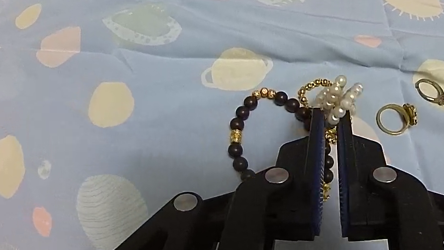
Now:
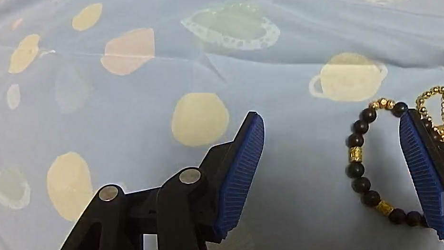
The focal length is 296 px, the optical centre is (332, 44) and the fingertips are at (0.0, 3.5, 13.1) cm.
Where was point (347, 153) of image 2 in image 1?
[229, 135]
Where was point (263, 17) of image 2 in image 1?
[169, 17]
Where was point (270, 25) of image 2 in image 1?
[174, 23]
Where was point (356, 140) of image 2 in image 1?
[236, 124]
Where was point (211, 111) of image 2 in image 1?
[120, 97]
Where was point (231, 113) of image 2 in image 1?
[135, 99]
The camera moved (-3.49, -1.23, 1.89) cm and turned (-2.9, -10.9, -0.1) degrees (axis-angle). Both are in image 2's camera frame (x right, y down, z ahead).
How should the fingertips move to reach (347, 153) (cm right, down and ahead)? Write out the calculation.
Same point in image 1: (229, 135)
Lens distortion: too large to triangulate
Estimated depth ≈ 14.2 cm
Right of the camera ≈ 0.7 cm
Down from the camera ≈ 5.5 cm
Offset = (right, down, depth) − fingertips = (0.7, 5.5, 14.2) − (0.0, 3.5, 13.1) = (0.7, 2.0, 1.1) cm
Would the fingertips close on that exact spot? no
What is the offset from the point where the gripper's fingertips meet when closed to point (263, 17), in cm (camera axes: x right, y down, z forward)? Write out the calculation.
Same point in image 1: (169, 17)
Lens distortion: too large to triangulate
Estimated depth ≈ 19.1 cm
Right of the camera ≈ -4.6 cm
Down from the camera ≈ -1.8 cm
Offset = (right, down, depth) − fingertips = (-4.6, -1.8, 19.1) − (0.0, 3.5, 13.1) = (-4.6, -5.3, 6.0) cm
Would the fingertips close on that exact spot? no
